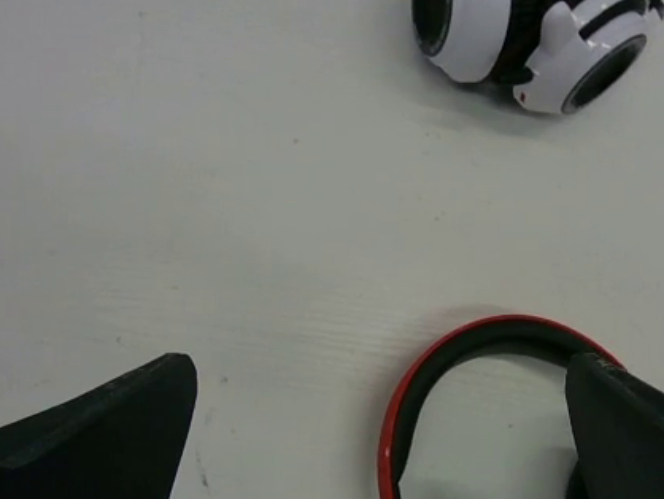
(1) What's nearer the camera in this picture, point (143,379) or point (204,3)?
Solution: Point (143,379).
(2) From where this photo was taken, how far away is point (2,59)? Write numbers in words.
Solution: Three hundred ninety-two millimetres.
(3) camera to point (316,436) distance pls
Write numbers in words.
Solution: Three hundred fifty-three millimetres.
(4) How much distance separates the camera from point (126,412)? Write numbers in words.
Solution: One hundred seventeen millimetres.
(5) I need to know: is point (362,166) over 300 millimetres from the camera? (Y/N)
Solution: Y.
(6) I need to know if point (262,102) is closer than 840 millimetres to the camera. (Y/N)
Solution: Y.
